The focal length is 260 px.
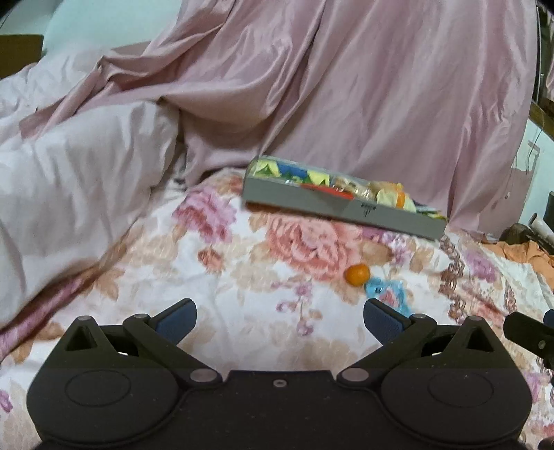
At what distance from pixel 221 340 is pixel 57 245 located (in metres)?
0.20

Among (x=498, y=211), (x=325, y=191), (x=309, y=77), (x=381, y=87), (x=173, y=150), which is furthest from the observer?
(x=498, y=211)

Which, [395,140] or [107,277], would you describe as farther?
[395,140]

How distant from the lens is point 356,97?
0.59m

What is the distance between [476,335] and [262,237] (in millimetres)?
335

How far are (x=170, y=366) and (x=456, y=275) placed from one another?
466 mm

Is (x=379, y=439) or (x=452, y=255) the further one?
(x=452, y=255)

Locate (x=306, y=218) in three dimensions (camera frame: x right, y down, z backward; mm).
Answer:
(41, -30, -388)

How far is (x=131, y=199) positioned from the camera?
315 millimetres

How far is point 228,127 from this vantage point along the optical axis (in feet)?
1.58

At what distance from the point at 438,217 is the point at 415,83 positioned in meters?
0.39

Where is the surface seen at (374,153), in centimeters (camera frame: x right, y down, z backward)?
(24.9, -22.3, -62.0)

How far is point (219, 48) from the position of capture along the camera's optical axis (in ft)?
1.49

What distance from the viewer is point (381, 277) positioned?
15.19 inches

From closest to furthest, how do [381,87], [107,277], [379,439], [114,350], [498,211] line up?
[379,439] → [114,350] → [107,277] → [381,87] → [498,211]

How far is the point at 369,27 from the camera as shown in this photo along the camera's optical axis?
50.9cm

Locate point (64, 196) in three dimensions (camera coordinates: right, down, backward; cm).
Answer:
(-22.2, -4.3, -19.6)

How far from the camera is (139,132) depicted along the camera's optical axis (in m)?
0.32

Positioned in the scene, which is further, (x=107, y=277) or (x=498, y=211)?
(x=498, y=211)

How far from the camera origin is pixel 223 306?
0.925ft

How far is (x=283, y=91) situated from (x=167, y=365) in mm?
551

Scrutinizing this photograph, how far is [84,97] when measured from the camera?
306 millimetres

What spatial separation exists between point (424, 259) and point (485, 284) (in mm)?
155
